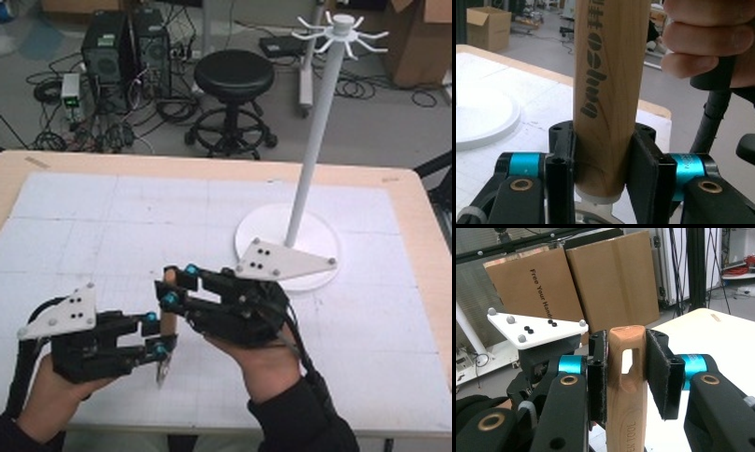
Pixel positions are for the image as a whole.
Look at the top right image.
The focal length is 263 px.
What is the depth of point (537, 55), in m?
2.917
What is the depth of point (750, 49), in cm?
16.5
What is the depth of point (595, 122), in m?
0.088
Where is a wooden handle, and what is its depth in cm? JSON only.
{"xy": [606, 88], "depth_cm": 8.3}
